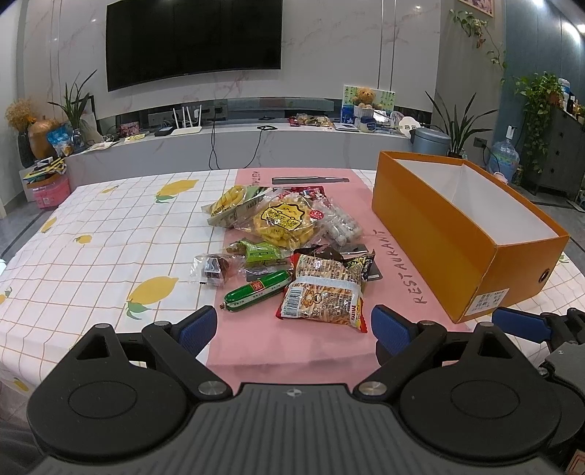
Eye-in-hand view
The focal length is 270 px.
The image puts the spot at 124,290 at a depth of 306 millimetres.
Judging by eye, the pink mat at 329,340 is 265 millimetres from the camera.
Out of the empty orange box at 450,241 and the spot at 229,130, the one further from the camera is the spot at 229,130.
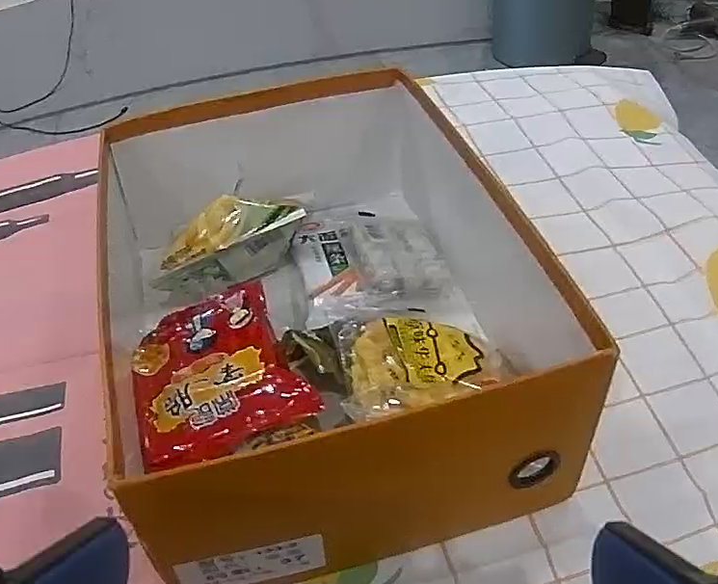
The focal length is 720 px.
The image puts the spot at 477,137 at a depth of 625 millimetres.
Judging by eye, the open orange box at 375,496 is 297 millimetres from the camera.
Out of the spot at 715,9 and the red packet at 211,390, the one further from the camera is the spot at 715,9.
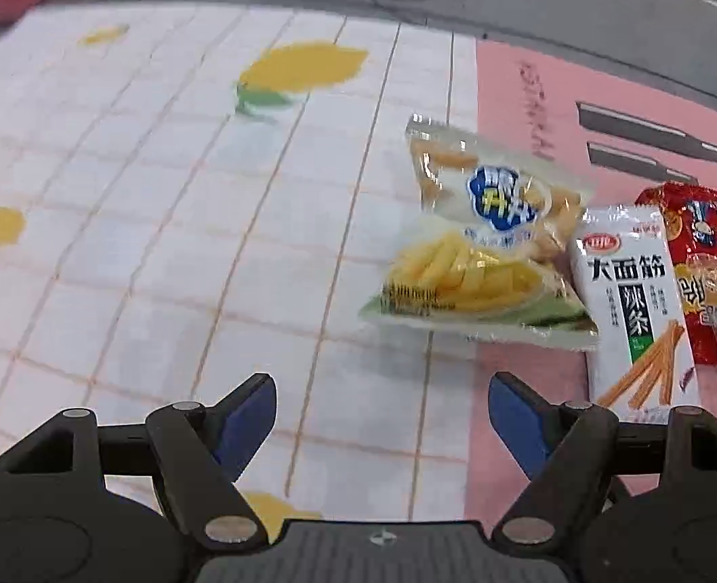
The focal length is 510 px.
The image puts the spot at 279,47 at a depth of 374 millimetres.
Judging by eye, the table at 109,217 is 260 millimetres from the camera.
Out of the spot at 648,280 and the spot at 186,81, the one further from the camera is the spot at 186,81.
